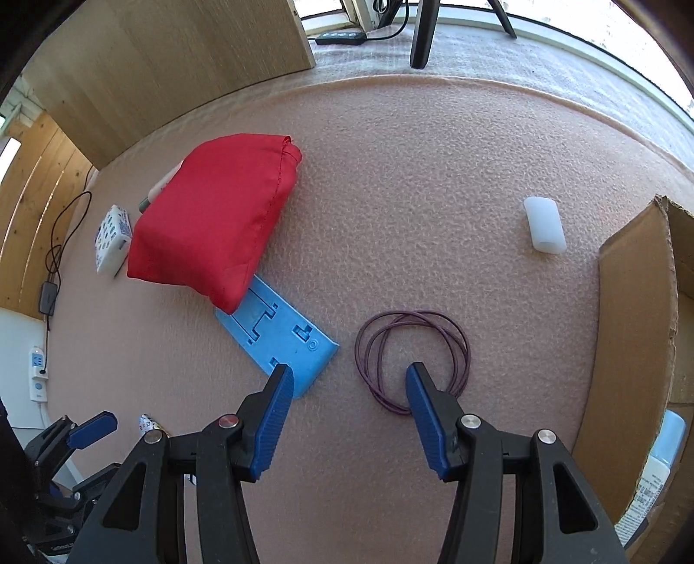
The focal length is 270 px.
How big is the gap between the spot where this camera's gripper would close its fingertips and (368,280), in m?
0.048

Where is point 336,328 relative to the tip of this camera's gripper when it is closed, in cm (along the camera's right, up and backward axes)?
(-0.7, 2.3, -0.5)

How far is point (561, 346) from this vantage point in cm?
10.2

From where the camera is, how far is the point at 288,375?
10.8 cm

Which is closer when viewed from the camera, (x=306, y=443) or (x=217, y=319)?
(x=306, y=443)

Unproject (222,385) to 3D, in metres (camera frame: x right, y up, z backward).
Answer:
(-0.077, -0.052, -0.144)

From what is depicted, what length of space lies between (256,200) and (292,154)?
0.135ft

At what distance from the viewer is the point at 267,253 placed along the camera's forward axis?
154 millimetres

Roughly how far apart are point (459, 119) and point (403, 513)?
9.62 inches

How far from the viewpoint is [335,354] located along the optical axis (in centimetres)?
13.1

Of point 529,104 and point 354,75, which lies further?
point 354,75

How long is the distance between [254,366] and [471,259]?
130mm

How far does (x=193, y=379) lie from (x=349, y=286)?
4.74 inches

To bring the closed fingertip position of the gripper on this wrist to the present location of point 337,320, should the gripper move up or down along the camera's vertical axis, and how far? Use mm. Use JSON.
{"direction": "up", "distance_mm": 27}

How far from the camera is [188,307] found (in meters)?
0.163

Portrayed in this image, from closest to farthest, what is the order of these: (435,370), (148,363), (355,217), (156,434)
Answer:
1. (156,434)
2. (435,370)
3. (355,217)
4. (148,363)

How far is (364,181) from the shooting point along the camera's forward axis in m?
0.149

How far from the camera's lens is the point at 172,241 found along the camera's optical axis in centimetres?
11.4

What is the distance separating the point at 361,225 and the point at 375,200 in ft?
0.059

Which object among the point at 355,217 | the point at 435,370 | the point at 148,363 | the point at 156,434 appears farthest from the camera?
the point at 148,363

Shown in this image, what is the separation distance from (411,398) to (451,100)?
203 millimetres

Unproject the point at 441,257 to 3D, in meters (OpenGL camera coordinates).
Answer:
(0.047, 0.022, -0.128)

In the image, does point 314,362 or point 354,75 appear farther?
point 354,75

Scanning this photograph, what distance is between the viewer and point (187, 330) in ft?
0.523

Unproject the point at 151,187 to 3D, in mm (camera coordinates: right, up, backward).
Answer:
(-223, 129, -222)

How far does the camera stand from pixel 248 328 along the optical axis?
14.1 cm

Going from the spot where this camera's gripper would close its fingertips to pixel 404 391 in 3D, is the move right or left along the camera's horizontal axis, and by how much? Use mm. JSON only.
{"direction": "right", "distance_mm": 25}
